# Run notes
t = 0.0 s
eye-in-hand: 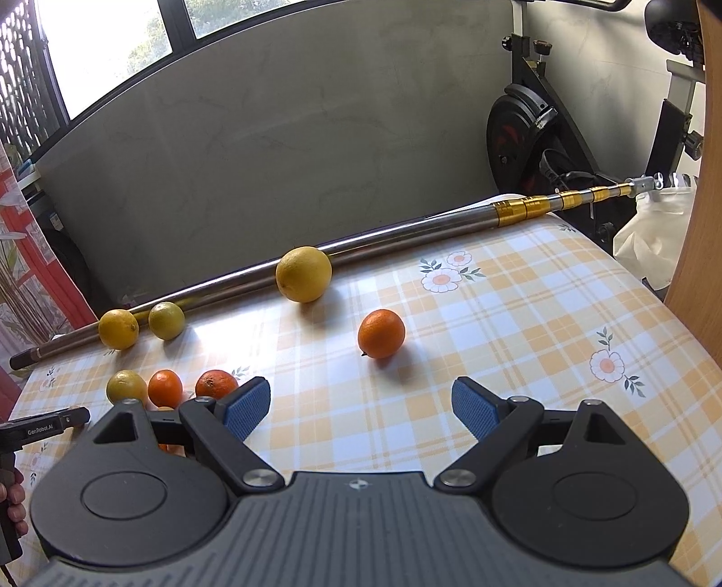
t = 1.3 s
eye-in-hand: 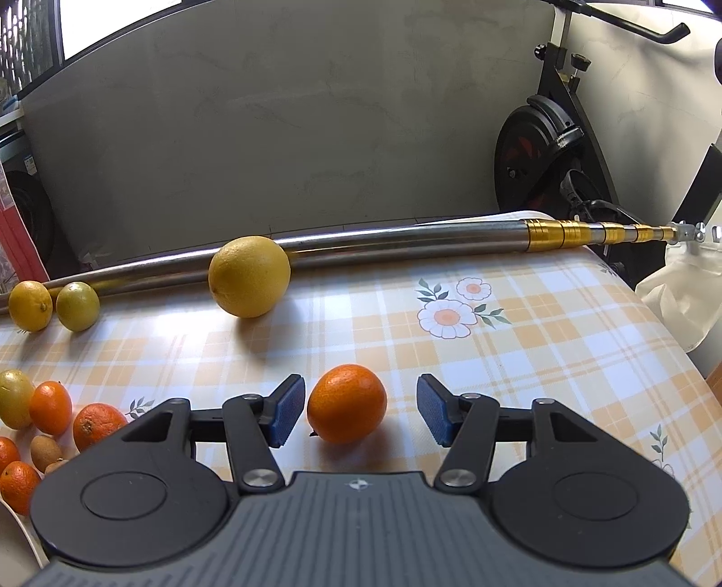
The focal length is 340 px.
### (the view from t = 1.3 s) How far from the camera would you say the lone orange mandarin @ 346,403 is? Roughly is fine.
It's roughly 14 cm from the lens.

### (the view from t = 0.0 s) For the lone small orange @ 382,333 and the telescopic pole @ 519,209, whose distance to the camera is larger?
It would be the telescopic pole.

